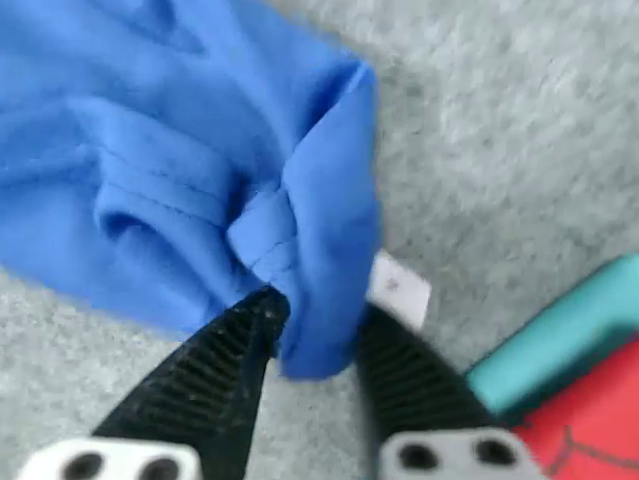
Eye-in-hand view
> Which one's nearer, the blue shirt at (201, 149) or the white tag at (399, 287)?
The blue shirt
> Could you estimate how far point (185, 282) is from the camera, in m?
0.146 m
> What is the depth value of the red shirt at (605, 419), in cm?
12.1 cm
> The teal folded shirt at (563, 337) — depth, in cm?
15.2 cm
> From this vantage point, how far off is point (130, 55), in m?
0.121 m
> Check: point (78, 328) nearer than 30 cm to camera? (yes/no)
Yes
